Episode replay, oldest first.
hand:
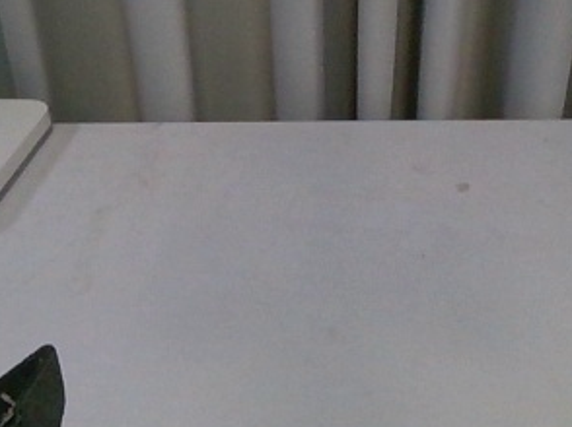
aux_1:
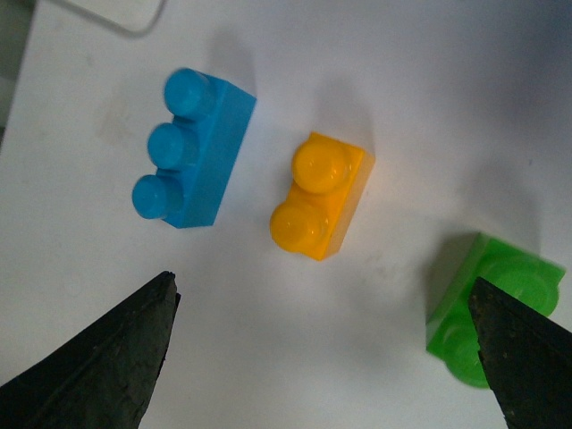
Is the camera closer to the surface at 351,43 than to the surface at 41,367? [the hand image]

no

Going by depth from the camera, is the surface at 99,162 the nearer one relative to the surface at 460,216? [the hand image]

no

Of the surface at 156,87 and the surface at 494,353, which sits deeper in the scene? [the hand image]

the surface at 156,87

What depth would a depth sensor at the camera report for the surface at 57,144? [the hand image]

approx. 56.5 centimeters

